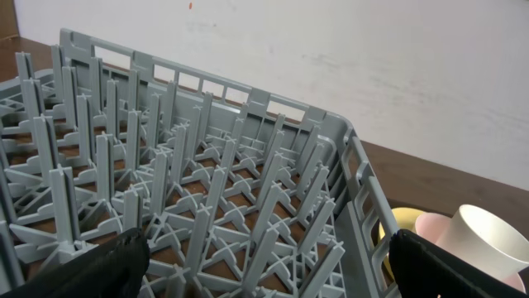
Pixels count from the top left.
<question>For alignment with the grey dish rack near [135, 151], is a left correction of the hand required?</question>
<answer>Yes</answer>
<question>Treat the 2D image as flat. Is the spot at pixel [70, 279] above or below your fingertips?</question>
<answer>Below</answer>
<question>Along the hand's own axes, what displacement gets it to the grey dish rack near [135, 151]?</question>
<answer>Left by 15.3cm, down by 6.8cm and forward by 20.9cm</answer>
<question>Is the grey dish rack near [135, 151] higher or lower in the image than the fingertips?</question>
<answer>Higher</answer>
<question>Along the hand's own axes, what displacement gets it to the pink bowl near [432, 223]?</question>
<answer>Right by 23.2cm, down by 18.3cm and forward by 21.7cm</answer>
